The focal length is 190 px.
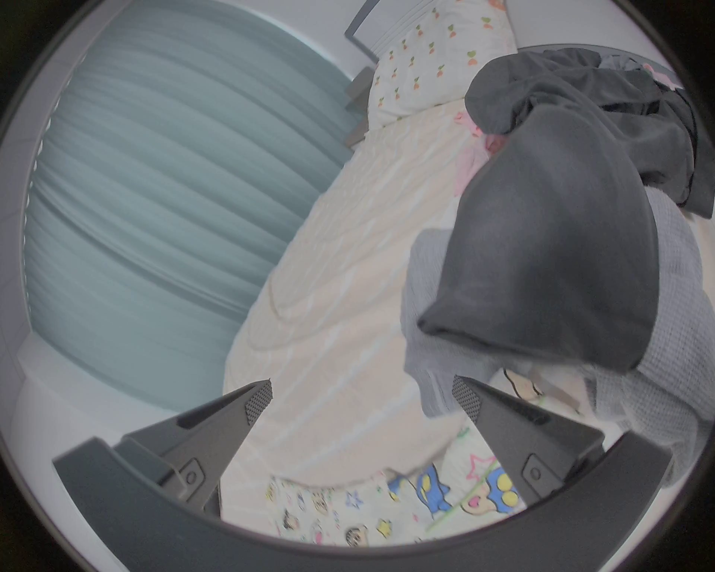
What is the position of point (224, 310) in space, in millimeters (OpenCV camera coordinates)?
(-951, 175, 1209)

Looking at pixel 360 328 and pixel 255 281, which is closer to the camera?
pixel 360 328

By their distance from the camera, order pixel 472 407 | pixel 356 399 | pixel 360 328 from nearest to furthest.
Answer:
pixel 472 407 → pixel 356 399 → pixel 360 328

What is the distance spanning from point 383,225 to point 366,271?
0.097 metres

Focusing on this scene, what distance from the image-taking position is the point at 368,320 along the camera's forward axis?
0.277 m

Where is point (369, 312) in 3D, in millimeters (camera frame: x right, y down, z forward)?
(20, 39, 282)

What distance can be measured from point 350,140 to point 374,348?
1.301 m

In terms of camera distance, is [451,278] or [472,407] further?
[451,278]

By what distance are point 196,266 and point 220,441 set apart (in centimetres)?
139.8

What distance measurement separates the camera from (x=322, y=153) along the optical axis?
1.060 meters

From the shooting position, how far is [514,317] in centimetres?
7.3

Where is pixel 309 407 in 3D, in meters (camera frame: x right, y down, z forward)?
(-0.083, 0.213, 0.298)

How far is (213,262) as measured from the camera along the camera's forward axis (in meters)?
1.060

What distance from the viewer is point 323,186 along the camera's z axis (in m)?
1.139

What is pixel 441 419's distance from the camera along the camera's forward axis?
14.4 cm

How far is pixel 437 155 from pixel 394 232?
18.6cm

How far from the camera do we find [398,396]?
19.0 centimetres

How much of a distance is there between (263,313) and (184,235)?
798 mm

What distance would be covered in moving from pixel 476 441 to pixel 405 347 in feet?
0.388

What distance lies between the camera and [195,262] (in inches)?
39.62

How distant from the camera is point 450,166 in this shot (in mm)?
274

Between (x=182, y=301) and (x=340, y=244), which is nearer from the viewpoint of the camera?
(x=340, y=244)

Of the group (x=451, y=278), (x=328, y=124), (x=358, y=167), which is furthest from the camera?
(x=328, y=124)
